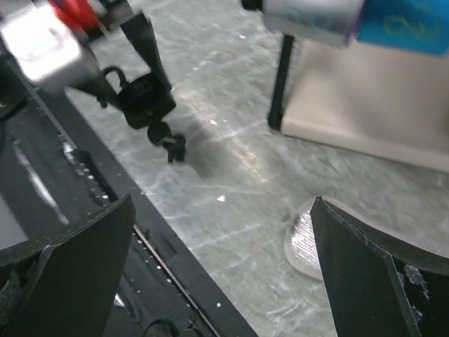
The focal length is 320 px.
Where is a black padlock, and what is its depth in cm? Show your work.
Pixel: (145, 100)
Edges: (123, 111), (170, 89)
Span in the image = sqrt((170 - 123)^2 + (111 - 89)^2) = 52 px
Actual span ≈ 5.6 cm
Distance = focal length * actual span / span in the image = 320 * 5.6 / 52 = 34.5 cm
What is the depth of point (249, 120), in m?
0.427
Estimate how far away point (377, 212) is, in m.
0.371
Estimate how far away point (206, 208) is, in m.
0.401
